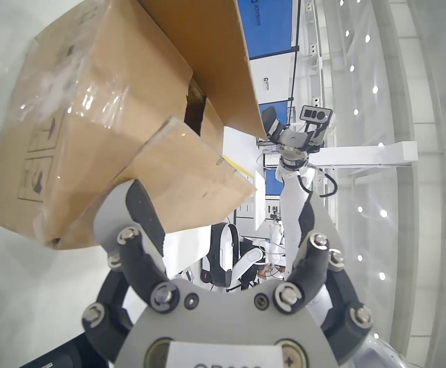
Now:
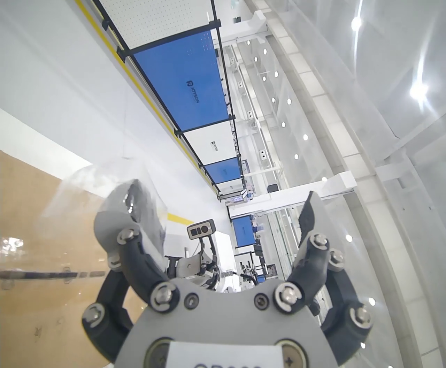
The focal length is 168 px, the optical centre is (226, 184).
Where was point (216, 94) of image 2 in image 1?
[282, 16]
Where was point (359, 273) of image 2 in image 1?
[381, 247]
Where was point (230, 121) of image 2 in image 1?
[292, 54]
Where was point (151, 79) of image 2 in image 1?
out of view
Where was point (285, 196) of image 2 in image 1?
[328, 155]
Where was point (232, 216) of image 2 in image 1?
[266, 164]
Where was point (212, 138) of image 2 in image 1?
[266, 73]
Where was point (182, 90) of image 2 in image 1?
[243, 8]
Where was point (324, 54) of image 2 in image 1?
out of view
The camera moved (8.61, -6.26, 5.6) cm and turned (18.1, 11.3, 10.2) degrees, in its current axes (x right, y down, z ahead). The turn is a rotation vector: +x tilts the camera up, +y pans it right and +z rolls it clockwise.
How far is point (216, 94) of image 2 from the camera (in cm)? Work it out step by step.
Same point in image 1: (282, 16)
Lens distortion: too large to triangulate
Estimated depth ≈ 256.1 cm
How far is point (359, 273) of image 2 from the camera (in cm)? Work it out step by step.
Same point in image 1: (381, 247)
Lens distortion: too large to triangulate
Estimated depth ≈ 496.4 cm
